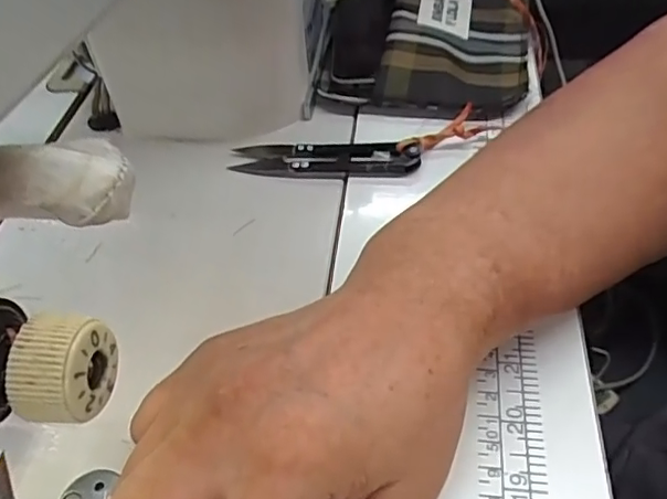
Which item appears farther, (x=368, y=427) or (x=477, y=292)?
(x=477, y=292)

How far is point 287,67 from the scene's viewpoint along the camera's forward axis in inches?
13.60

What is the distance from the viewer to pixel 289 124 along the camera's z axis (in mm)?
363

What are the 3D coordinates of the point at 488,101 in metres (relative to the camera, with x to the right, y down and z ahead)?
(0.089, -0.085, 0.354)

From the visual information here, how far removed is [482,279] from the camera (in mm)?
213

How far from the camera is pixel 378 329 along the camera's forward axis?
20.1cm

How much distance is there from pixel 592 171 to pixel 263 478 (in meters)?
0.173

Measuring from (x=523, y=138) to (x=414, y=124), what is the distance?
9.4 cm

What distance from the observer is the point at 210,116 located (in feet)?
1.143

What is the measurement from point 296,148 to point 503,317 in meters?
0.168

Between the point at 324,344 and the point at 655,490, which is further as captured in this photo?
the point at 655,490

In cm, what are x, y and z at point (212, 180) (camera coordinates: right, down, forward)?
(-6.7, -3.8, 34.0)

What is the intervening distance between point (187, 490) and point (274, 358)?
4.5cm

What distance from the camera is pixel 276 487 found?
16.4 centimetres

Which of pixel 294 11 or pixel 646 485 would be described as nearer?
pixel 294 11

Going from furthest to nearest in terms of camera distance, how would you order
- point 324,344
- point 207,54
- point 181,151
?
point 181,151 > point 207,54 > point 324,344

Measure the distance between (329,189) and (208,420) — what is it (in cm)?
17.4

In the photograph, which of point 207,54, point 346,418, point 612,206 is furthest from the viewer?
point 207,54

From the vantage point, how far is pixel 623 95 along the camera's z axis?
0.271m

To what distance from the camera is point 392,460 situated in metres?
0.179

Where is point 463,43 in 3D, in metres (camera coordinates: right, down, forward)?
(0.083, -0.132, 0.394)

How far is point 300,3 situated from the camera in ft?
1.107

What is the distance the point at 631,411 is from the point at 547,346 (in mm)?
921
